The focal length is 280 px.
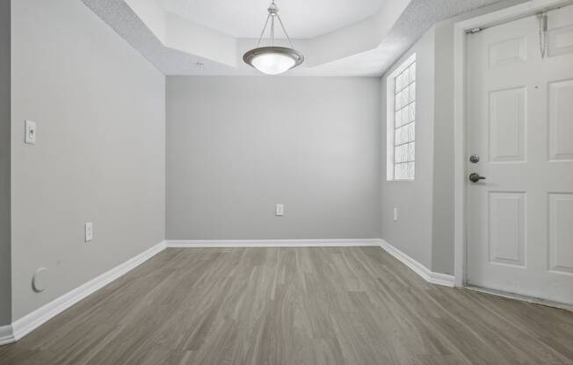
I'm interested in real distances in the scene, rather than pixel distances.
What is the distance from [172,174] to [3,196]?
81.2 inches

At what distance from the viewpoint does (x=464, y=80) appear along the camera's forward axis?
221 centimetres

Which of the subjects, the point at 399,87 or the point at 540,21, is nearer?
the point at 540,21

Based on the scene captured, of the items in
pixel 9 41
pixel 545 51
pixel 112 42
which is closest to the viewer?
pixel 9 41

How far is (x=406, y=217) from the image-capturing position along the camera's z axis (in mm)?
2846

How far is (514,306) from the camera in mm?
1865

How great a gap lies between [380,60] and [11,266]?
3455 mm

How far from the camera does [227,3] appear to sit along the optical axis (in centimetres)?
262

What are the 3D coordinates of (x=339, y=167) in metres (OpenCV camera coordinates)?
(0.68, -0.20, 3.56)

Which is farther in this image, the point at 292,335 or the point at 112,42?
the point at 112,42

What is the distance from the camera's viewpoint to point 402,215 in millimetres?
2928

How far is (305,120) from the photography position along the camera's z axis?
140 inches

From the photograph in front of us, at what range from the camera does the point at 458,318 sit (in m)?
1.71

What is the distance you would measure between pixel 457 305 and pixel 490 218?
745mm

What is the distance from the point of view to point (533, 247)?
1.96 metres

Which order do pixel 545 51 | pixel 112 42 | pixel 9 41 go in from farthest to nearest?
pixel 112 42 → pixel 545 51 → pixel 9 41

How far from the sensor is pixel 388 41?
2645 millimetres

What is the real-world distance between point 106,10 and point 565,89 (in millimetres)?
3319

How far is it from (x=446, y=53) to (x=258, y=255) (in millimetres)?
2616

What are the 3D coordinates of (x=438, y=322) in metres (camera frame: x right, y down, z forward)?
(0.91, 0.84, 1.65)

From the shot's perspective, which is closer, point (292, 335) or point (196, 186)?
point (292, 335)

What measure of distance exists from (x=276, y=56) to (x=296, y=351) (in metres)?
2.03

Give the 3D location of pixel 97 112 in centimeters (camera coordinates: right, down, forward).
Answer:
(-150, -55, 220)
